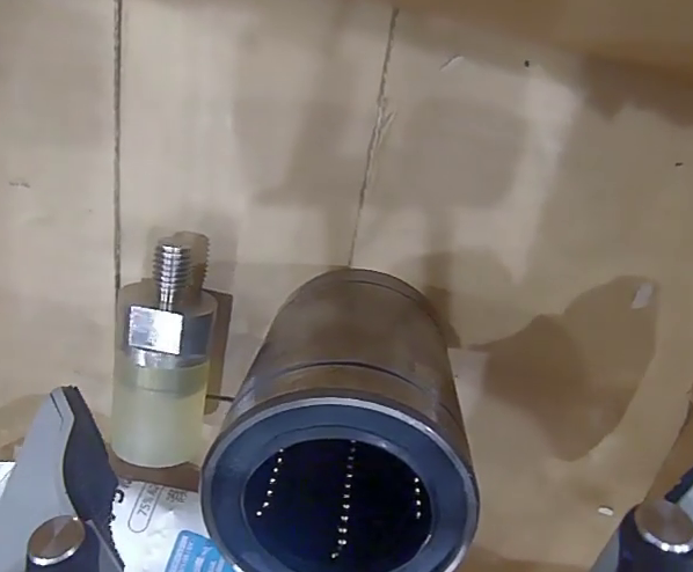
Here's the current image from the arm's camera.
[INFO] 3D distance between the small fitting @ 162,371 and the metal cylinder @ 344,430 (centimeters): 6.5
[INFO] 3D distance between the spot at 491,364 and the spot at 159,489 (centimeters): 10.5
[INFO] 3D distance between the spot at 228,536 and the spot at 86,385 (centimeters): 8.5
